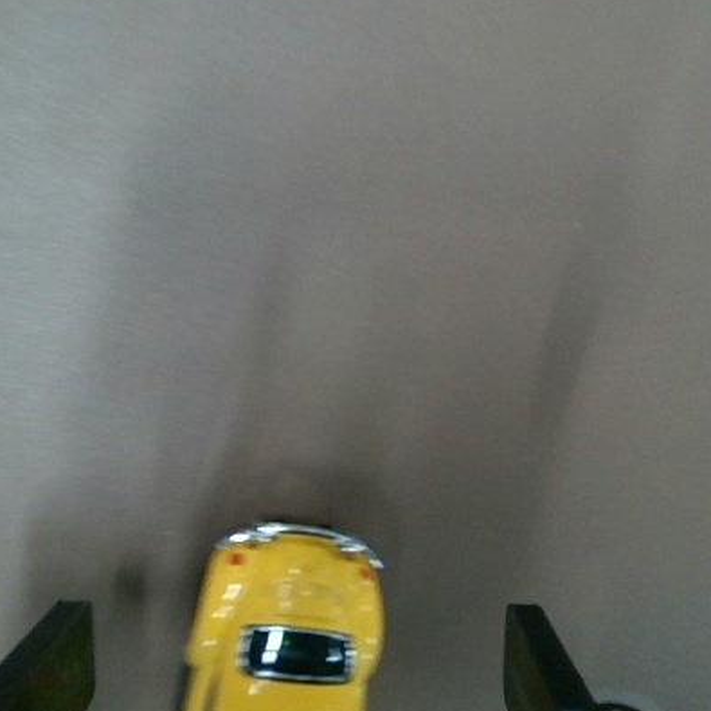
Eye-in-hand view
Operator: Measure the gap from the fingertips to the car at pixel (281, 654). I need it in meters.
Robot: Roughly 0.01 m.
